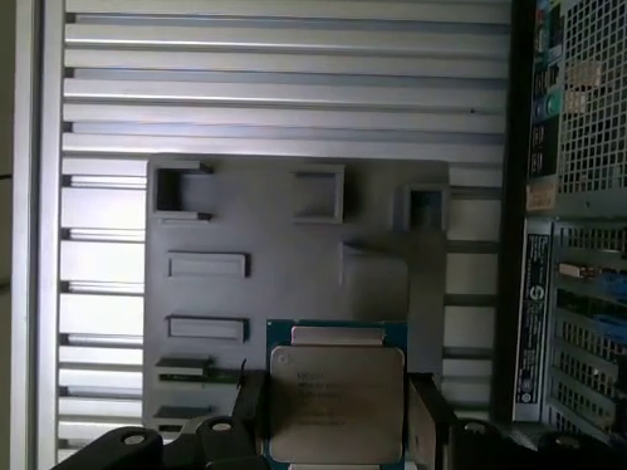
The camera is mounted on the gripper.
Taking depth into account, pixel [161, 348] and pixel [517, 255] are 26.2 centimeters apart.
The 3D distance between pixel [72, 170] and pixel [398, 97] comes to 24.6 centimeters.
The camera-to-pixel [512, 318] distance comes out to 35.1 centimeters.
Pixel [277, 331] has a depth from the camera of 16.0 centimeters.
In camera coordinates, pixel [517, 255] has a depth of 35.0 centimeters.
